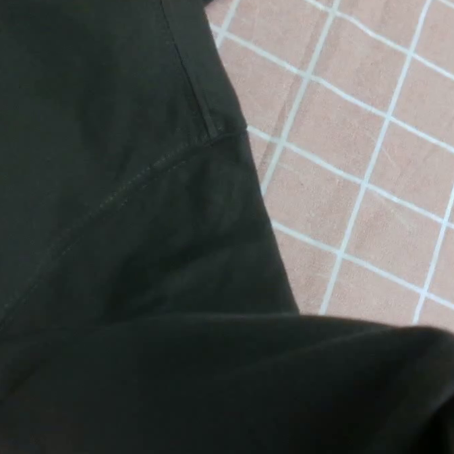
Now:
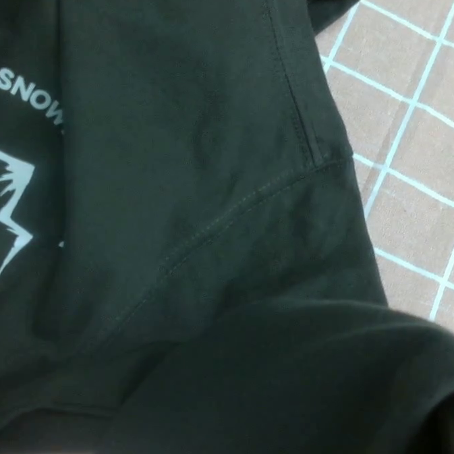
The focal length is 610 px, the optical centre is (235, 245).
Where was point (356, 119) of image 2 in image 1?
[251, 92]
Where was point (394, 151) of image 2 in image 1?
[290, 124]
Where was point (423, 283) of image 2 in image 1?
[320, 256]
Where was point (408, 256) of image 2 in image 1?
[306, 229]
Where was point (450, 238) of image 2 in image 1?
[346, 210]
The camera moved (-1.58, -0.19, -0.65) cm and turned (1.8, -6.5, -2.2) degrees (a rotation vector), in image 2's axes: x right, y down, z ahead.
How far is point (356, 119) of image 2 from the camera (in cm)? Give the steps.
Match in image 1: (251, 92)
Lens distortion: small
Without the rotation = (251, 92) rotated by (-1.8, 6.5, 2.2) degrees = (326, 113)
Disparity in x = 326 − 356 = -30 px
Pixels from centre = 326 − 235 = 91 px
Depth = (focal length × move right − pixels from centre × move ahead) ÷ disparity = (610 × (-1.58) − 91 × (-0.65)) ÷ (-30) = (-963.8 − (-59.15)) ÷ (-30) = -904.65 ÷ (-30) = 30.2 cm
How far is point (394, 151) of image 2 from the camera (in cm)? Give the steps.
Match in image 1: (290, 124)
Lens distortion: small
Without the rotation = (290, 124) rotated by (-1.8, 6.5, 2.2) degrees = (365, 145)
Disparity in x = 365 − 394 = -29 px
Pixels from centre = 365 − 235 = 130 px
Depth = (focal length × move right − pixels from centre × move ahead) ÷ disparity = (610 × (-1.58) − 130 × (-0.65)) ÷ (-29) = (-963.8 − (-84.5)) ÷ (-29) = -879.3 ÷ (-29) = 30.3 cm
